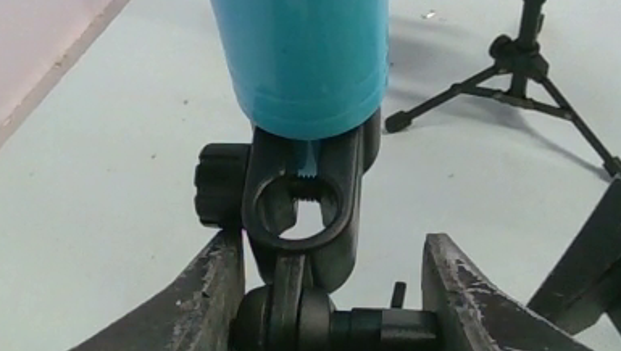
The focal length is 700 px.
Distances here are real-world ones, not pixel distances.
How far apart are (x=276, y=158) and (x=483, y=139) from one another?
1.544 ft

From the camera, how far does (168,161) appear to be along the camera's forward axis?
23.66 inches

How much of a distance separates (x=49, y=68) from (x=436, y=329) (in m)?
0.662

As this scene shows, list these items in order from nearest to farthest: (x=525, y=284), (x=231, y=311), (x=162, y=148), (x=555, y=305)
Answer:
(x=231, y=311) → (x=555, y=305) → (x=525, y=284) → (x=162, y=148)

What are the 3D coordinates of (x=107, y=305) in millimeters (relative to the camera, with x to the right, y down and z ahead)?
(-149, 95, 522)

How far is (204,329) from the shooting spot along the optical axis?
94 millimetres

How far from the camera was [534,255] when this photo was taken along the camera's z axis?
1.662 feet

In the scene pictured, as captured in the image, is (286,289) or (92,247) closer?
(286,289)

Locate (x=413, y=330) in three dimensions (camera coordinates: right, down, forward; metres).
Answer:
(0.018, 0.026, 0.118)

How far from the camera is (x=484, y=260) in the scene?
509mm

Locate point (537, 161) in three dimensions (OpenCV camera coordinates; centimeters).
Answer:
(18.6, -1.1, 55.8)

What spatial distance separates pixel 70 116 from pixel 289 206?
0.557 m

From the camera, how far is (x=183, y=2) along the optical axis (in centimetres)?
73.3

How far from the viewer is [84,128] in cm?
63.7

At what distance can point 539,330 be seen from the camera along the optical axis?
3.51 inches

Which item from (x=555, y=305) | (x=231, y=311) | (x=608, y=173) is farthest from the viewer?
(x=608, y=173)

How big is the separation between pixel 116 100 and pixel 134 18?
117mm

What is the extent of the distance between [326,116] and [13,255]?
49.5cm

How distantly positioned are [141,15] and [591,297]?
588mm

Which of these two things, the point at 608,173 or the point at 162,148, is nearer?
the point at 608,173

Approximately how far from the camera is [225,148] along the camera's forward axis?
0.140 m

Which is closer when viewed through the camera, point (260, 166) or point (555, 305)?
point (260, 166)

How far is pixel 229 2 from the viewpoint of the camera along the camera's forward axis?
0.112 meters
